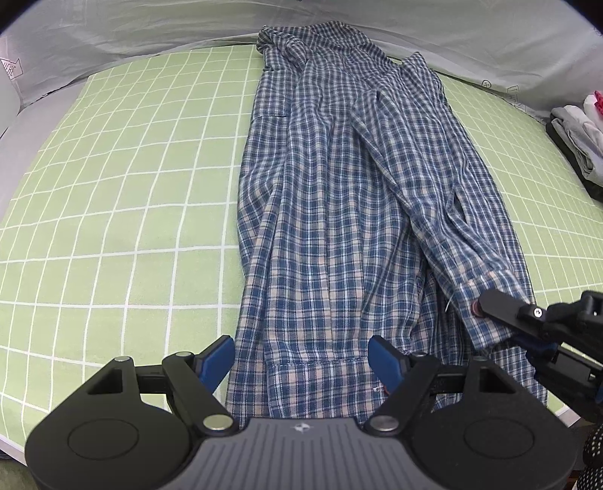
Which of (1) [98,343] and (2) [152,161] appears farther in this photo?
(2) [152,161]

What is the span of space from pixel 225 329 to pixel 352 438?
149mm

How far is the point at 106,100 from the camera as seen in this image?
0.302 metres

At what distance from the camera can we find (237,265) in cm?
21.0

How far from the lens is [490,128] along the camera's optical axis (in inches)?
14.90

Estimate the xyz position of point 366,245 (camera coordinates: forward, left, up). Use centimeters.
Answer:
(20.3, -4.7, 2.1)

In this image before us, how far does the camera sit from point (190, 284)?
0.655 ft

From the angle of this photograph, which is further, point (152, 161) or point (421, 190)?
point (152, 161)

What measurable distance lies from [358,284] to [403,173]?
10.9 cm

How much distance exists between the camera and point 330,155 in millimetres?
249

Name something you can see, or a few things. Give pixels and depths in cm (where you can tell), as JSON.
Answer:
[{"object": "green grid mat", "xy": [124, 210], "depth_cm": 22.1}, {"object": "dotted glove", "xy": [593, 460]}]

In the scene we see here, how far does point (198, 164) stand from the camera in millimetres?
251

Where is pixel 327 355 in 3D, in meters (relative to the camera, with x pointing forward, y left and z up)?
(0.168, -0.016, -0.050)

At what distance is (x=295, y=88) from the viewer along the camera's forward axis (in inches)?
11.90

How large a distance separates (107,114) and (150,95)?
6.9cm

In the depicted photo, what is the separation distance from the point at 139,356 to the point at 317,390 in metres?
0.127

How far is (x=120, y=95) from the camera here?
1.009 ft
